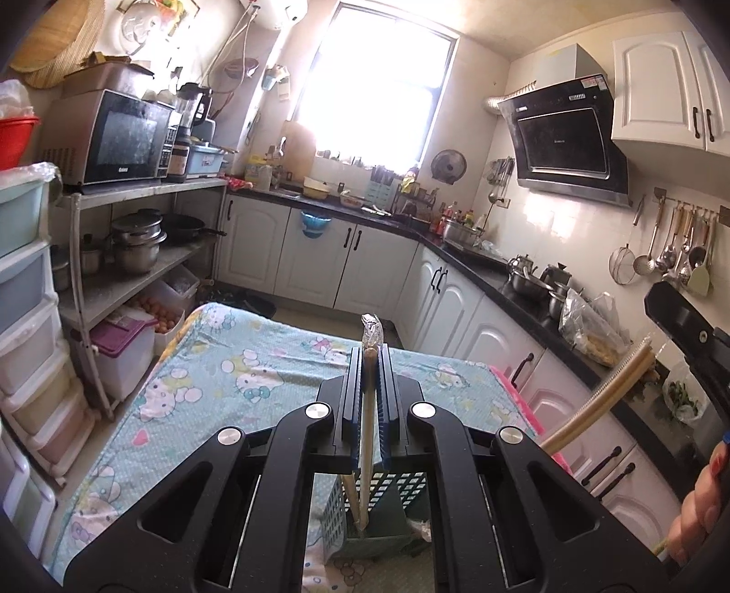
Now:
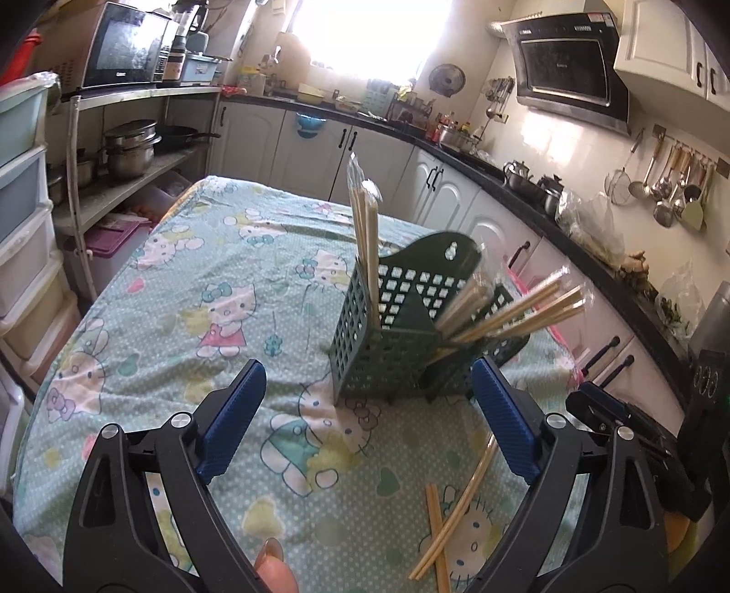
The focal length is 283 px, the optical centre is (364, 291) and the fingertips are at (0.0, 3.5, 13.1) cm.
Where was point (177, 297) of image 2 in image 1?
[179, 457]
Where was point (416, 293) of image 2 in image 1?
[394, 489]
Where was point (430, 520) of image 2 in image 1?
out of view
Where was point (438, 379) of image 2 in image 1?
[422, 544]
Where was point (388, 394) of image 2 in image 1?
[373, 557]
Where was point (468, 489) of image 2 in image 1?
out of view
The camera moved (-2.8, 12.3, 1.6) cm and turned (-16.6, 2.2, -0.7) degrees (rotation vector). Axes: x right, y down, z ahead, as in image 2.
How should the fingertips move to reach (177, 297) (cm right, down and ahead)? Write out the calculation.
In image 1: (179, 457)
Lens distortion: too large to triangulate
Depth ≈ 28.0 cm
Right of the camera ≈ -22.0 cm
Down from the camera ≈ 0.7 cm
Offset = (right, down, depth) - fingertips = (-22.0, 0.7, 28.0) - (0.0, 3.5, 13.1) = (-22.0, -2.8, 14.9) cm
Between the fingers? no
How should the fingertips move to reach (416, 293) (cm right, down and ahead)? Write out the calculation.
In image 1: (394, 489)
Lens distortion: too large to triangulate
Depth ≈ 26.0 cm
Right of the camera = (x - centre x) · depth / focal length = (416 - 364) · 26.0 / 283 = 4.8 cm
Down from the camera = (y - centre y) · depth / focal length = (293 - 291) · 26.0 / 283 = 0.2 cm
Offset = (right, down, depth) - fingertips = (4.8, 0.2, 26.0) - (0.0, 3.5, 13.1) = (4.8, -3.3, 12.9) cm
Between the fingers? no
